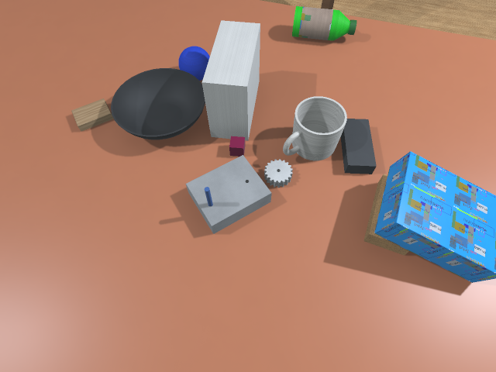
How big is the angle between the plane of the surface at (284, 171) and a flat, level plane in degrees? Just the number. 0
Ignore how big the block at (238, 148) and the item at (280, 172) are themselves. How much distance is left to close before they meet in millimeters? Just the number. 49
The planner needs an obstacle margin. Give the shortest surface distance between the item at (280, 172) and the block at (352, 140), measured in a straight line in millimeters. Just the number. 92
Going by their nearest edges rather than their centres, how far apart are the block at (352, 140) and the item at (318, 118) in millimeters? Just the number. 9
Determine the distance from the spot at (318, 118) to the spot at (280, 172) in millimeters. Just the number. 135
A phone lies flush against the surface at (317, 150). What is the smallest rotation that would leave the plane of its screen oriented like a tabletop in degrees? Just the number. 87
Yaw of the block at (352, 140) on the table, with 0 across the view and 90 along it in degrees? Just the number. 87
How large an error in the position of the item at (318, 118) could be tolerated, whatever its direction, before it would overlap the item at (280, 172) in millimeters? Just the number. 9
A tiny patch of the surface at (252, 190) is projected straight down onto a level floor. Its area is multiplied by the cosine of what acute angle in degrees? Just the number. 0
